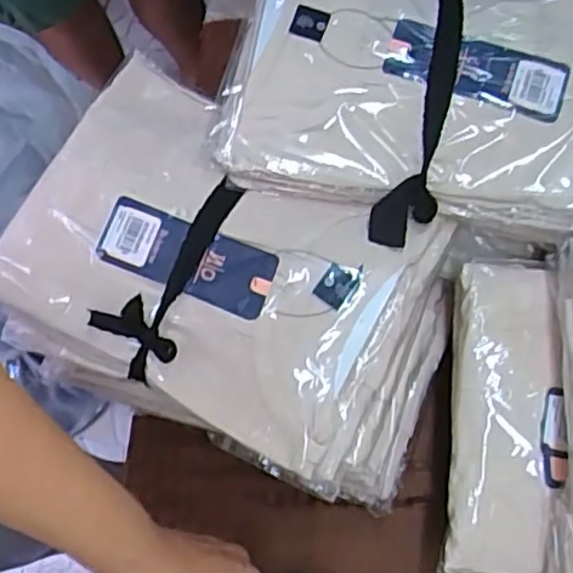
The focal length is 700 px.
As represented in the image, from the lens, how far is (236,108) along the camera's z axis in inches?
18.91

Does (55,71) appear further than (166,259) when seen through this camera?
Yes

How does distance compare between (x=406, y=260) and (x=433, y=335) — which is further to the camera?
(x=433, y=335)

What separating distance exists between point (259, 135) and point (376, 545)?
1.103ft

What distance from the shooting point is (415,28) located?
476mm

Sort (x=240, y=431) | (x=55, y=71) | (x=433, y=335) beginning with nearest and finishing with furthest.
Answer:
(x=240, y=431) < (x=433, y=335) < (x=55, y=71)

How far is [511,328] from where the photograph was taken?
483mm

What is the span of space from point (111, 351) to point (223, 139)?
16.4 cm

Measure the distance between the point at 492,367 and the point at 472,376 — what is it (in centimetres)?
1.5

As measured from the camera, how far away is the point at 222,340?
46.0cm

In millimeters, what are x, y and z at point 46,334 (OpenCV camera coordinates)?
(-168, 33, 495)

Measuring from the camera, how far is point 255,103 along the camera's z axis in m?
0.468

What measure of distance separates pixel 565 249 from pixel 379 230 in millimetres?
129

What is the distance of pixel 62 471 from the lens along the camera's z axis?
0.375 meters

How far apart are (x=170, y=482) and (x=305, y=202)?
261 millimetres

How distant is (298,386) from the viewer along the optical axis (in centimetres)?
44.4

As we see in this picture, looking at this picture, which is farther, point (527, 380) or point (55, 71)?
point (55, 71)

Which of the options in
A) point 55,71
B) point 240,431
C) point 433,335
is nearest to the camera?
point 240,431

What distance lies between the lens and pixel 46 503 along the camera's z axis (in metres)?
0.370

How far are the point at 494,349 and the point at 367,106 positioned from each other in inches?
7.38

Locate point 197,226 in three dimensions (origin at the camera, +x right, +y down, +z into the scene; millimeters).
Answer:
(-60, -40, 469)

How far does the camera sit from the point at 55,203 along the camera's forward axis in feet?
1.592

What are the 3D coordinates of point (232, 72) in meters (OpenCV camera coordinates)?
(-0.040, -0.158, 0.510)
